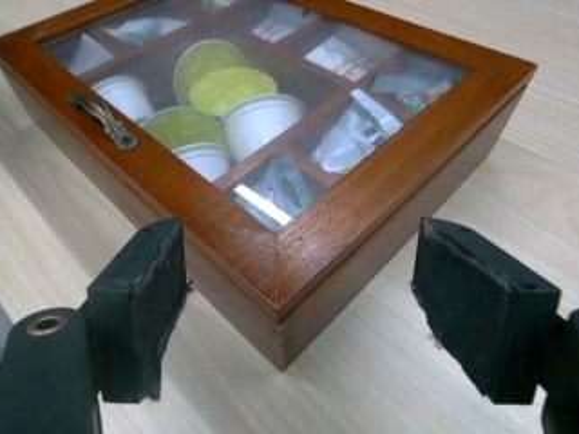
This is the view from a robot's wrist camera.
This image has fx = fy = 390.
- What's the additional depth of the spot at 560,225 compared with the spot at 312,283 in centimeters?
- 9.2 cm more distance.
- What's the additional depth of the spot at 42,277 compared with the spot at 462,353 in centimeters?
- 12.1 cm more distance.
- What's the additional depth of the spot at 464,167 compared with the spot at 274,201 in centimeters?
- 6.0 cm more distance.
- Can you tell if the spot at 56,87 is more than 30 cm away from the camera? Write 1 for yes and 0 for no.
- 0
- In the actual world, the spot at 42,277 is how far from the spot at 56,87 in centimeters?
- It comes to 10.1 cm.
